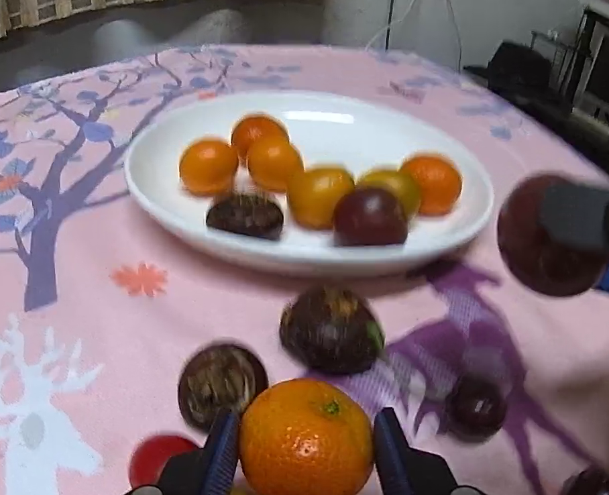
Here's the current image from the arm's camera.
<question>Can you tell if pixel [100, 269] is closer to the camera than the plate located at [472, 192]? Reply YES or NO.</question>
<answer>YES</answer>
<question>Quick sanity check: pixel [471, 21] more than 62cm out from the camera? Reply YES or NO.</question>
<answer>YES</answer>
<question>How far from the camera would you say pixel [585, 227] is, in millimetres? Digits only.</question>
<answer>87</answer>
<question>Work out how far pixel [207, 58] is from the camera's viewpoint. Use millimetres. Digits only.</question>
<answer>548</answer>
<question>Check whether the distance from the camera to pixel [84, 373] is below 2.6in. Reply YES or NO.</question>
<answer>NO</answer>
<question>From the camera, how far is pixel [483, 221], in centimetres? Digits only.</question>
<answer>22.8</answer>
